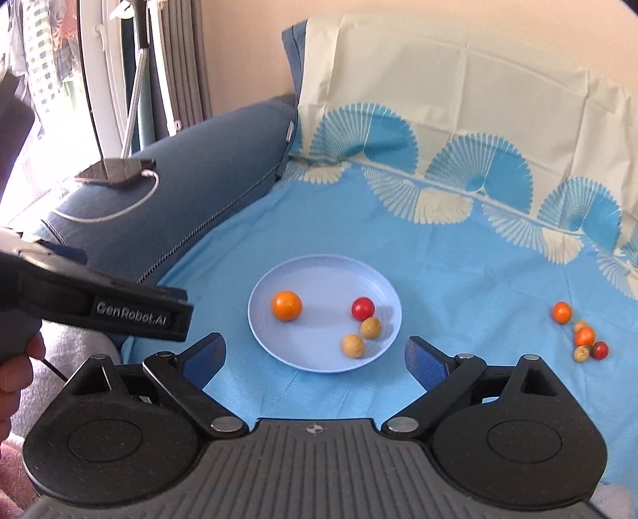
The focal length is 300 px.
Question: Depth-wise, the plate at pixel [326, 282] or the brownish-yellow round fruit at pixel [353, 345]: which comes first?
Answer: Comparing the plate at pixel [326, 282] and the brownish-yellow round fruit at pixel [353, 345], the smaller distance from the camera belongs to the brownish-yellow round fruit.

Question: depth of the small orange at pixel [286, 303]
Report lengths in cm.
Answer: From the viewpoint of this photo, the small orange at pixel [286, 303] is 35.6 centimeters away.

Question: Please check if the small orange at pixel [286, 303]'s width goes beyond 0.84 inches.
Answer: Yes.

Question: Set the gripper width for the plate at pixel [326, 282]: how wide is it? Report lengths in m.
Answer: In reality, the plate at pixel [326, 282] is 0.189 meters wide.

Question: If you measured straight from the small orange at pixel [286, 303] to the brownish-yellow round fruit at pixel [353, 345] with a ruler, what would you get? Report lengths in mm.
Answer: distance from the small orange at pixel [286, 303] to the brownish-yellow round fruit at pixel [353, 345] is roughly 93 millimeters

